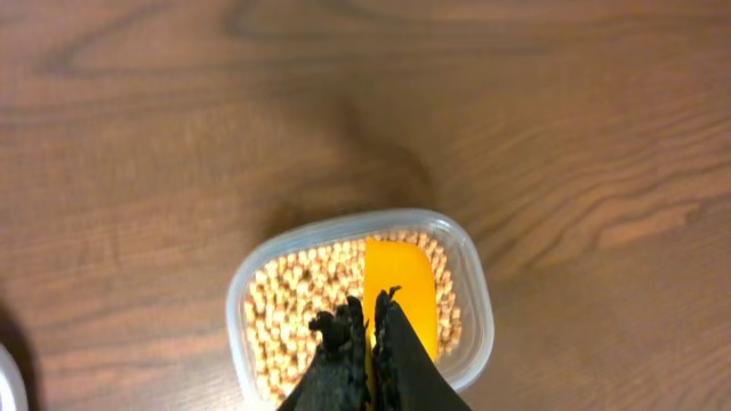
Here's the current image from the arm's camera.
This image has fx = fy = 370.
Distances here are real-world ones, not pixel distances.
A straight line from the spot at column 98, row 106 to the spot at column 319, row 365 would be 0.309 metres long.
The spot at column 423, row 137 is at a depth of 0.321 metres.
The distance between the lens and the spot at column 659, row 192 is 0.351 metres.
Depth-wise, of the spot at column 380, row 362 and the spot at column 676, row 339, the nearer is the spot at column 380, row 362.
Looking through the camera, the spot at column 18, row 373 is about 0.246 metres away.
Between the spot at column 98, row 106 and the spot at column 319, row 365, the more distant from the lens is the spot at column 98, row 106.
